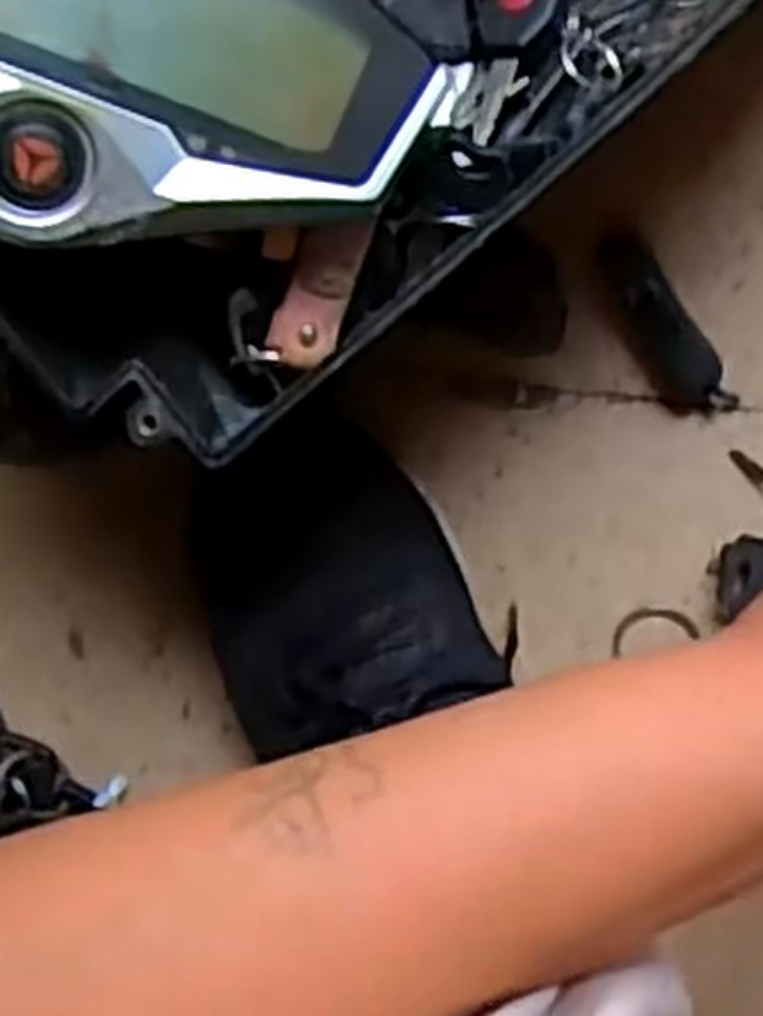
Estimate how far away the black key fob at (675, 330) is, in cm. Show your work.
Edge pixels: (601, 234), (713, 413)
True span ≈ 7.4 cm
Span in pixels = sqrt((713 - 601)^2 + (413 - 234)^2) = 211 px
Focal length ≈ 1400 px
Distance from the camera = focal length * true span / span in pixels = 1400 * 7.4 / 211 = 49.1 cm
